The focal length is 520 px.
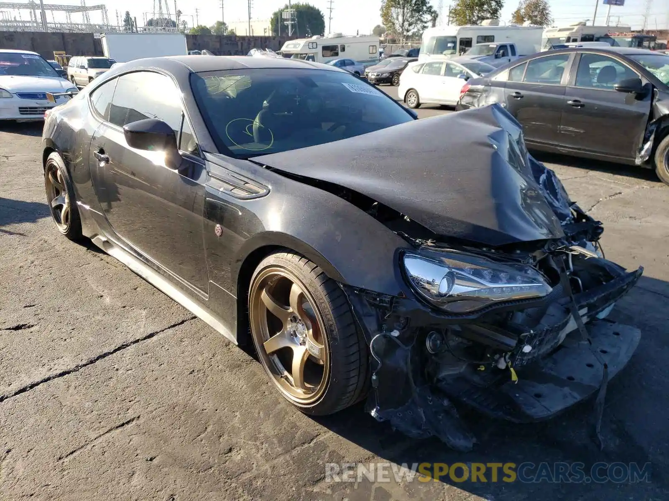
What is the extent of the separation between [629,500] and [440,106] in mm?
14320

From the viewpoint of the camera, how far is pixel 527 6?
58375 millimetres

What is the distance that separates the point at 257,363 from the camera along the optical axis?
9.68 feet

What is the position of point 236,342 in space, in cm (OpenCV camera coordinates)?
(-52, 49, 276)

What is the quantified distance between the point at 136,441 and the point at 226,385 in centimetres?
52

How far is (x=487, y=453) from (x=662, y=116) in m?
5.53

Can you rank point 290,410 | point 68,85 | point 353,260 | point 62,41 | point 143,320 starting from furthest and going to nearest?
point 62,41
point 68,85
point 143,320
point 290,410
point 353,260

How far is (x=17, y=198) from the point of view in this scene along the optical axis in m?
6.08

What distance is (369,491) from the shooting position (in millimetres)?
2092

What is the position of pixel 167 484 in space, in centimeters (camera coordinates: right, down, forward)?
(-68, 96, 214)

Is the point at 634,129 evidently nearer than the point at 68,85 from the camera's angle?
Yes

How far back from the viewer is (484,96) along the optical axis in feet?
26.6

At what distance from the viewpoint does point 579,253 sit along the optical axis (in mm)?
2863

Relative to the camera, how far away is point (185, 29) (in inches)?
2554

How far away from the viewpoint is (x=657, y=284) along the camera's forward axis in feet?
12.3

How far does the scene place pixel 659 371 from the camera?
2.78 meters

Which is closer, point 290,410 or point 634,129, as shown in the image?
point 290,410

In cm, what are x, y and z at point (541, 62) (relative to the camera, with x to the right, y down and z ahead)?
(296, -270, 749)

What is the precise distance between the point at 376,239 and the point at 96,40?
52.1 m

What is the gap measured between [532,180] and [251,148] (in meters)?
1.48

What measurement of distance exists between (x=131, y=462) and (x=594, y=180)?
6.35 m

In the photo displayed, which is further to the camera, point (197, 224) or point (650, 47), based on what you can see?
point (650, 47)

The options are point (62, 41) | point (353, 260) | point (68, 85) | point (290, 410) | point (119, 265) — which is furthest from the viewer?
point (62, 41)
